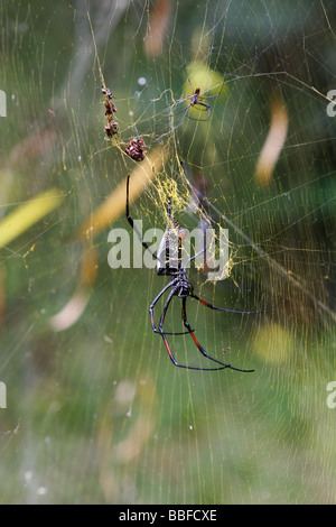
Set the gripper width for the dark spider on web located at (177, 290): how wide is it? Give it in metres.

About 0.040 meters, judging by the image.

Distance of the dark spider on web located at (177, 290) from the lens? Give it in metres.

The camera is 0.276 meters from the dark spider on web located at (177, 290).

